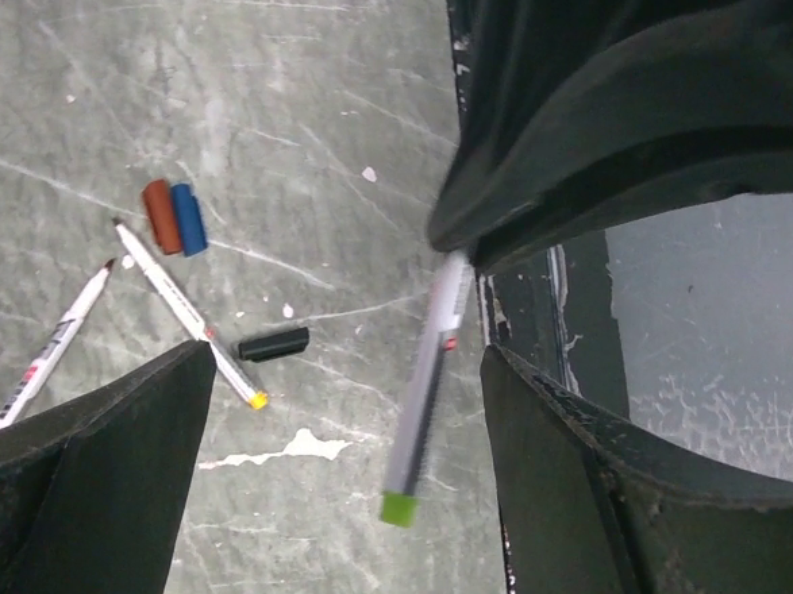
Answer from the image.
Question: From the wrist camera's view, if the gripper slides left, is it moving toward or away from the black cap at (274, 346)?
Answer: Toward

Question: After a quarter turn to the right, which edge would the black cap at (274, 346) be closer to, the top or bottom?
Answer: Top

